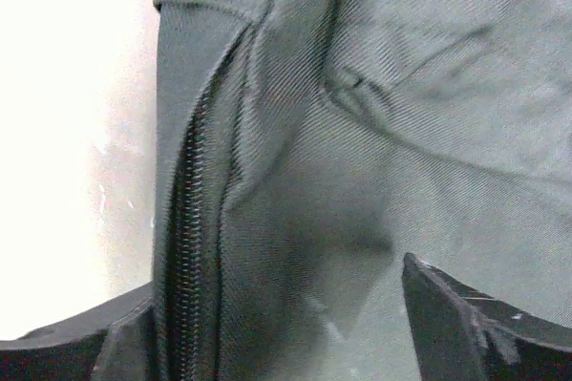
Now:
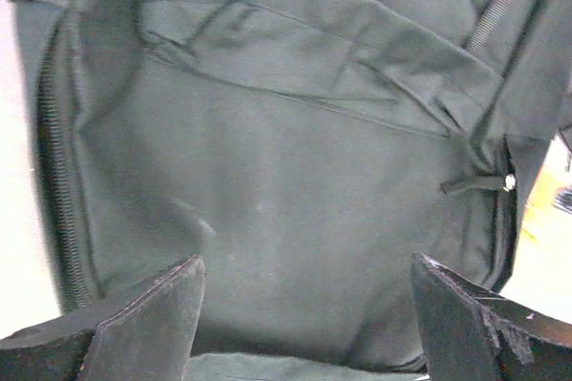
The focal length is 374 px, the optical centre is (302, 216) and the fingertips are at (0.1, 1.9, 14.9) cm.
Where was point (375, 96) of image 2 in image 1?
out of view
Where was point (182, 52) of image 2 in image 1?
[377, 101]
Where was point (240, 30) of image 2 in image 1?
[460, 76]
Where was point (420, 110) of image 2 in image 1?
out of view
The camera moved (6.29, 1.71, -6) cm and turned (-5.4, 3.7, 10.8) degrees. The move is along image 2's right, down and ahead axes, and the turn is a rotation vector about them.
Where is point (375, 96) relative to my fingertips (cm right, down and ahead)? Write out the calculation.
Match in image 1: out of view, so can't triangulate
Depth: about 23.8 cm
Right of the camera = (x - centre x) * depth / focal length = (375 - 302) * 23.8 / 374 = 4.6 cm
Down from the camera = (y - centre y) * depth / focal length = (96 - 216) * 23.8 / 374 = -7.6 cm
From the fingertips = (right, down, depth) - fingertips = (4.6, -7.6, 23.8) - (0.1, 1.9, 14.9) = (4.5, -9.5, 8.9) cm
Would closing now pinch that exact spot? no
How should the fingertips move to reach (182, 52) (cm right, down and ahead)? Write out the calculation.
Match in image 1: (377, 101)
Lens distortion: small
Corrected for the turn = (377, 101) rotated by (5.4, -3.7, -10.8) degrees = (328, 52)
Parallax in x = 328 - 182 = 146 px
Pixels from centre = 328 - 302 = 26 px
Depth = (focal length * move right - pixels from centre * move ahead) / parallax = (374 * 6.29 - 26 * (-6)) / 146 = (2352.46 - (-156)) / 146 = 2508.46 / 146 = 17.2 cm
Right of the camera = (x - centre x) * depth / focal length = (182 - 302) * 17.2 / 374 = -5.5 cm
Down from the camera = (y - centre y) * depth / focal length = (52 - 216) * 17.2 / 374 = -7.5 cm
From the fingertips = (right, down, depth) - fingertips = (-5.5, -7.5, 17.2) - (0.1, 1.9, 14.9) = (-5.6, -9.4, 2.3) cm
Would closing now pinch that exact spot? no
